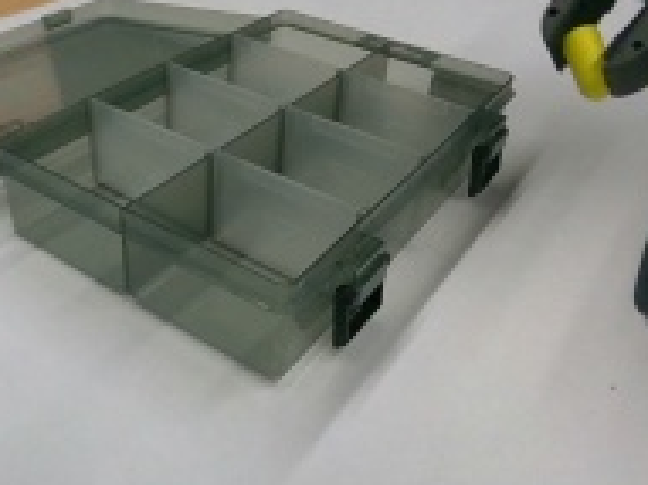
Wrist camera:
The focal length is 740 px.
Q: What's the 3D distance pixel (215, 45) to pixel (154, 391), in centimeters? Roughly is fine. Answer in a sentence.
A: It comes to 19 cm.
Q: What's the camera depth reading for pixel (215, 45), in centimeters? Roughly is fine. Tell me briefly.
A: Roughly 35 cm from the viewpoint.
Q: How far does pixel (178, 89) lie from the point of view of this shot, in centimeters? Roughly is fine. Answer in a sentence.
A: It's roughly 32 cm from the lens.
